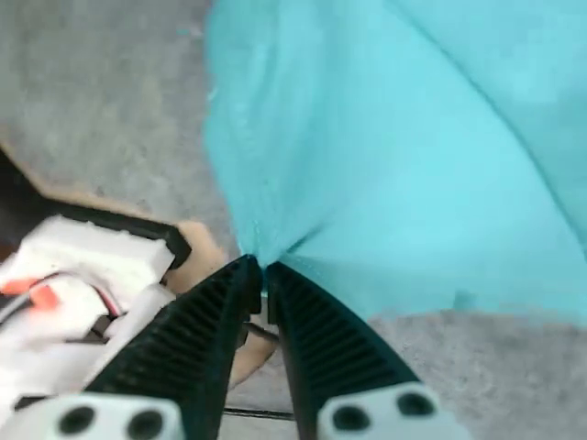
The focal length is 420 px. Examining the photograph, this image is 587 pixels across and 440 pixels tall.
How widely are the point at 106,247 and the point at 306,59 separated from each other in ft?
0.319

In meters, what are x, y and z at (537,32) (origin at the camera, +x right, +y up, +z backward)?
(0.057, 0.041, -0.094)

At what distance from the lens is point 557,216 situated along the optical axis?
0.119 meters

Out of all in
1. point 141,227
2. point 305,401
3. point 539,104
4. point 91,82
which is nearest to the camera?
point 305,401

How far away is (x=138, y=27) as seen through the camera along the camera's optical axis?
112 millimetres

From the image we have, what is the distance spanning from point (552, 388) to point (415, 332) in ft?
0.199

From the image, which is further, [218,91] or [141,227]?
[141,227]

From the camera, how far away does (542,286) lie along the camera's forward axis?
0.135m

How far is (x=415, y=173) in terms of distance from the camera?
11.7 centimetres

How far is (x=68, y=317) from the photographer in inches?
6.49

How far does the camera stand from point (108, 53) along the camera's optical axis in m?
0.119

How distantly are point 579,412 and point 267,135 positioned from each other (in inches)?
6.83

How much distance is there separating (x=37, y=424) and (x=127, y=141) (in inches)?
3.50

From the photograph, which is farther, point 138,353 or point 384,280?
point 384,280

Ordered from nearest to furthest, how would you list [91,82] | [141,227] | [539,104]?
[539,104]
[91,82]
[141,227]

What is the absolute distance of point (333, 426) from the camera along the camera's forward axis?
0.072 metres

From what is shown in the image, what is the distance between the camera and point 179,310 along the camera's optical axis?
0.342ft

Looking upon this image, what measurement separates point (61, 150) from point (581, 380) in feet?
0.689

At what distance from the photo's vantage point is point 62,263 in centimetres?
15.5

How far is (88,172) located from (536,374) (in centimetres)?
18.4

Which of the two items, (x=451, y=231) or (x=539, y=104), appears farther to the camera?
(x=451, y=231)

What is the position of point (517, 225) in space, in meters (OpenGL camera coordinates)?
(0.066, -0.003, -0.121)

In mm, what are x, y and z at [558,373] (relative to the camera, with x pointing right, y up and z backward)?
(103, -61, -159)
